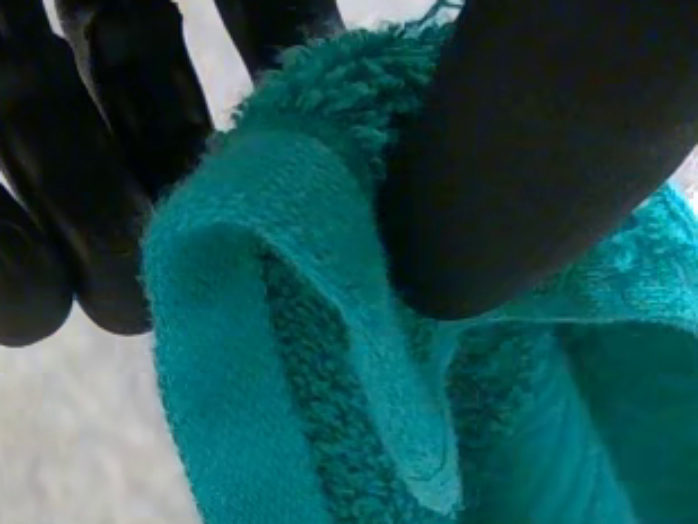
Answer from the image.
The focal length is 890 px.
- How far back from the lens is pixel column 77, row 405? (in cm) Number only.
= 60.4
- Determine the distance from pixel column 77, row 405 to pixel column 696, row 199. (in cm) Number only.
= 63.2
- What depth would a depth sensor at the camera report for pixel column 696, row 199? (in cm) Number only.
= 92.0
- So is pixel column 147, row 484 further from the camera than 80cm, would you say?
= No
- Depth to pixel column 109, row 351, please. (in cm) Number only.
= 62.2
